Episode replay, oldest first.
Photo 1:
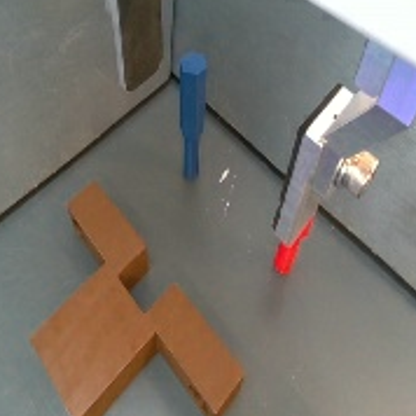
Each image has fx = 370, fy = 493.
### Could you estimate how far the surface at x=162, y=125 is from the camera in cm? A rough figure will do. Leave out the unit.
40

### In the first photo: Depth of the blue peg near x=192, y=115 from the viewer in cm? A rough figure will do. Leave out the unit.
32

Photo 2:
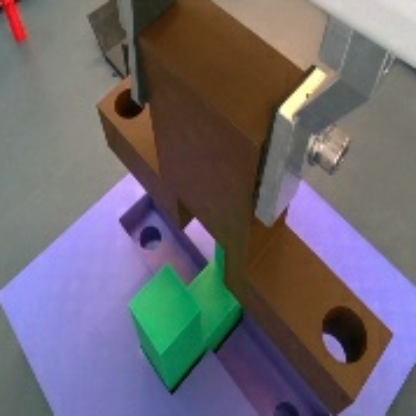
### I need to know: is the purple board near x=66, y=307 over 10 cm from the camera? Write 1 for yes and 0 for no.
1

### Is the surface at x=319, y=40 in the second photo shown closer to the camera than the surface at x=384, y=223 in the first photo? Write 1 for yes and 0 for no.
0

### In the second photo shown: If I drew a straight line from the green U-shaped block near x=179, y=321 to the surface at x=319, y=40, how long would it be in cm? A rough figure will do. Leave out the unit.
38

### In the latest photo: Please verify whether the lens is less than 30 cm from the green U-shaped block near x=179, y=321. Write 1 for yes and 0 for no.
1

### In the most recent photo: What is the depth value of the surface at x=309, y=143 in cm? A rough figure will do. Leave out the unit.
12

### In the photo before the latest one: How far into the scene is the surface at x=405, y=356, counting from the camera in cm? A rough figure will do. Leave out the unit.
30

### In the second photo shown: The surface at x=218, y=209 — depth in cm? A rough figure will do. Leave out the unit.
17

